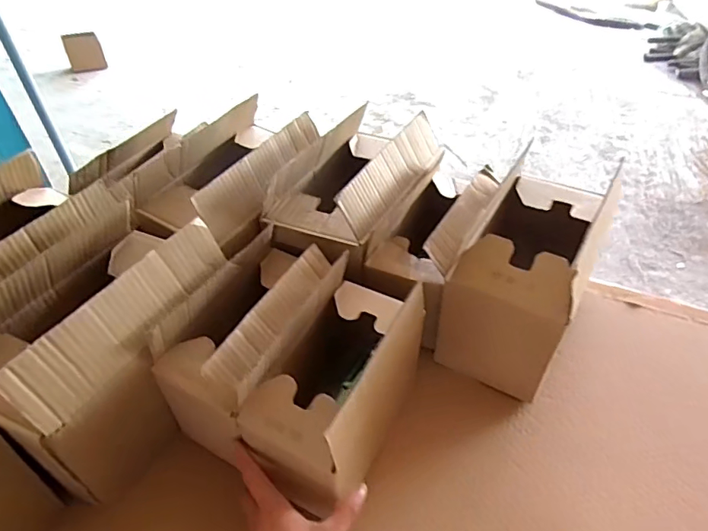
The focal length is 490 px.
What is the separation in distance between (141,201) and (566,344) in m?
0.56

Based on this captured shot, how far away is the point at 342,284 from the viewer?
549 mm

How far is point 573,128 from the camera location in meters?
2.58

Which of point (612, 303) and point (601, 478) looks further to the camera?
point (612, 303)

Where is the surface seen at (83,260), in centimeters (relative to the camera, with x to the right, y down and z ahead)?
(-27.6, -0.5, 50.9)

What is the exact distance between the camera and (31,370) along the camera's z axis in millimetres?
385

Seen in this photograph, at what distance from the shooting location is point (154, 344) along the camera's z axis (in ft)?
1.50

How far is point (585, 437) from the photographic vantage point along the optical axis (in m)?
0.56

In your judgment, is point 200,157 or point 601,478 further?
point 200,157

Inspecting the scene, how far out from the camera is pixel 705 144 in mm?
2066

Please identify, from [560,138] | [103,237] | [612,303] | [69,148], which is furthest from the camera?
[560,138]

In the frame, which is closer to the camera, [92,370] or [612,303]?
[92,370]

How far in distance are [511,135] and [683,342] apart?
6.579 ft

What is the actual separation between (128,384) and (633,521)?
21.20 inches

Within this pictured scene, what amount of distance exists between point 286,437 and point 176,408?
17.6cm

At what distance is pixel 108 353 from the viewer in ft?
1.41

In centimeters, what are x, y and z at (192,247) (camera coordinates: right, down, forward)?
(-16.2, -1.8, 49.7)

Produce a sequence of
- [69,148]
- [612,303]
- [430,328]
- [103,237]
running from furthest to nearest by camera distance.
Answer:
[69,148] > [612,303] > [430,328] > [103,237]

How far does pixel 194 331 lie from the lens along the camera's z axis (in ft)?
1.62

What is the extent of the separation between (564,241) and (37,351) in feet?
1.81

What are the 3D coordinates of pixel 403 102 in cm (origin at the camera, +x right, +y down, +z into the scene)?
(27.9, -91.8, 273.0)

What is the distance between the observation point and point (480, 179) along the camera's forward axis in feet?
2.06

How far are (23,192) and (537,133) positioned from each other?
2.45 metres
